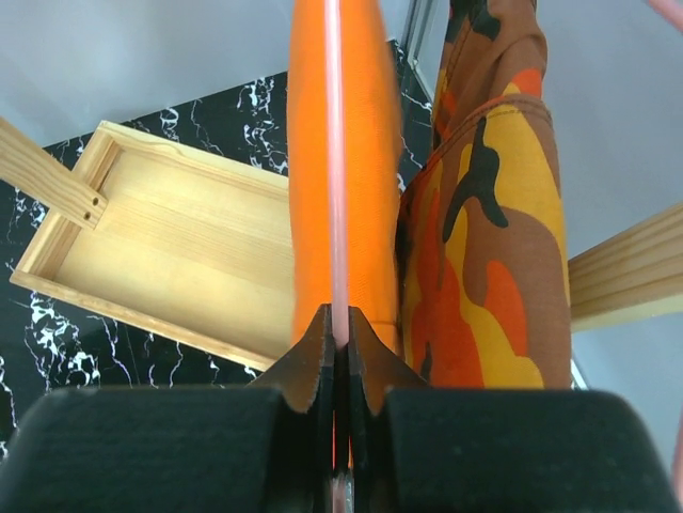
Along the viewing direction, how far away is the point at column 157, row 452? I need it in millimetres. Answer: The camera is 30 millimetres from the point at column 157, row 452.
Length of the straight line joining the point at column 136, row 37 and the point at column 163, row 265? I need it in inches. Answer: Around 11.1 inches.
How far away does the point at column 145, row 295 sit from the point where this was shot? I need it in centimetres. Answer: The camera is 53.9 centimetres from the point at column 145, row 295.
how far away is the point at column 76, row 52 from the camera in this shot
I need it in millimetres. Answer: The point at column 76, row 52 sits about 490 millimetres away.
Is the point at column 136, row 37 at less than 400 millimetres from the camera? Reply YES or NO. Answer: NO
